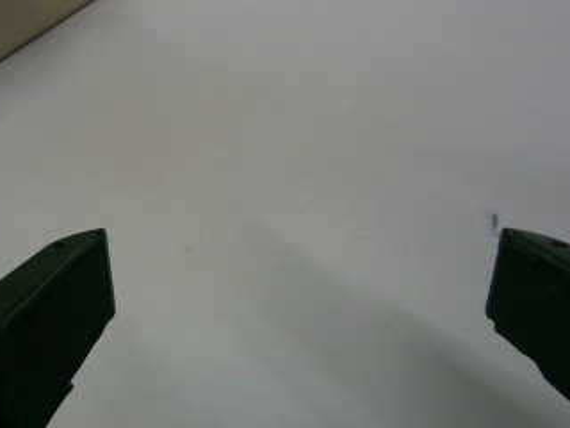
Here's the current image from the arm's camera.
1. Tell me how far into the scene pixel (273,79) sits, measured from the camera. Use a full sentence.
Pixel (273,79) is at a depth of 9.2 inches.
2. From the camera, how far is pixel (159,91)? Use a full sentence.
The photo places pixel (159,91) at a depth of 10.0 inches.
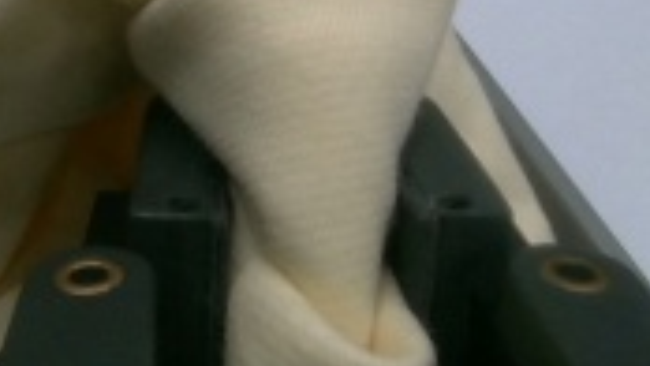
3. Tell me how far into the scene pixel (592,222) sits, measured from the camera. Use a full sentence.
Pixel (592,222) is at a depth of 5.6 inches.
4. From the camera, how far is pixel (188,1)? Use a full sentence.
The photo places pixel (188,1) at a depth of 3.3 inches.
